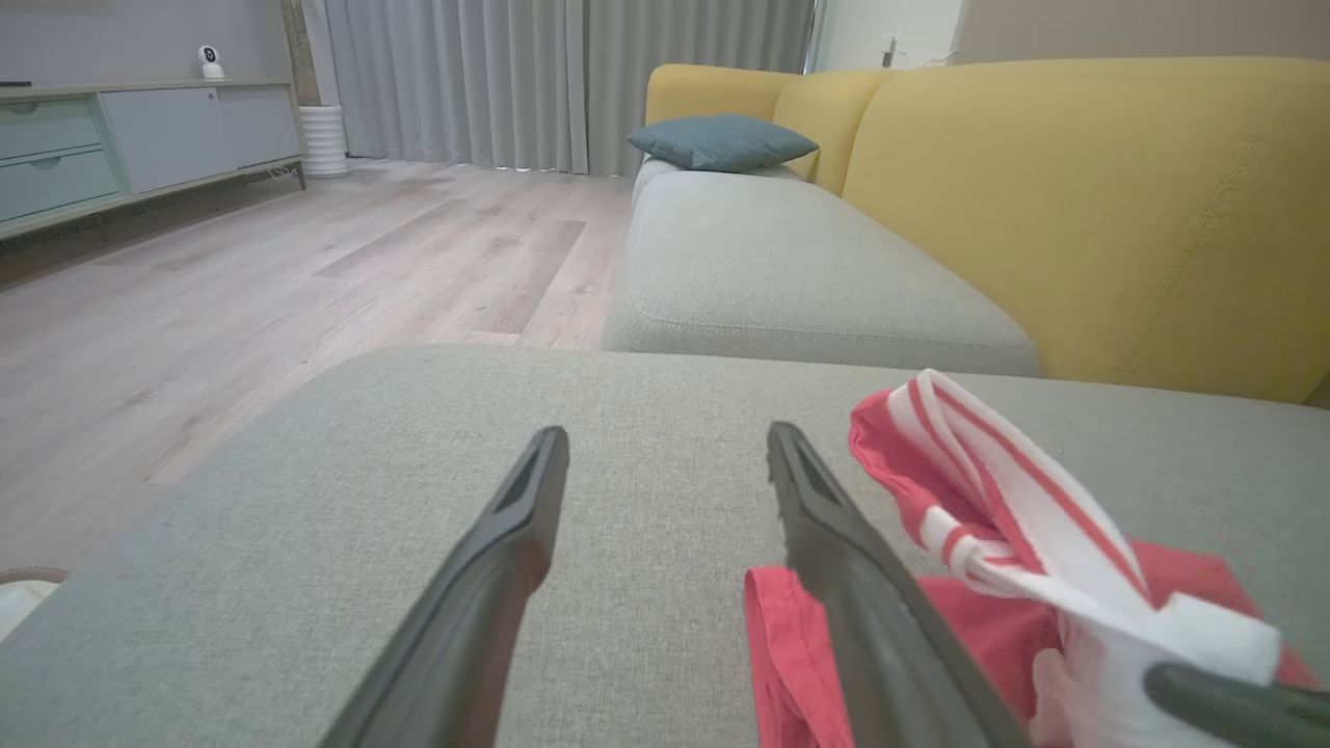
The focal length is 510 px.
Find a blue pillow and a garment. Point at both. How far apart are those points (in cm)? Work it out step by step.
Blue pillow: at (723, 140), depth ≈ 156.7 cm
Garment: at (998, 510), depth ≈ 12.5 cm
Gap in the image plane ≈ 83.0 cm
Depth gap = 156.7 - 12.5 = 144.2 cm
Distance = √(gap in the image plane² + depth gap²) = √(83.0² + 144.2²) = 166.4 cm
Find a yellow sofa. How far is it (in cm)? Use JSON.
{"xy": [1092, 196], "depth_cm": 62.0}
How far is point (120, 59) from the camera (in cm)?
182.6
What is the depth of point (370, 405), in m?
0.35
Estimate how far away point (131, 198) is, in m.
1.64
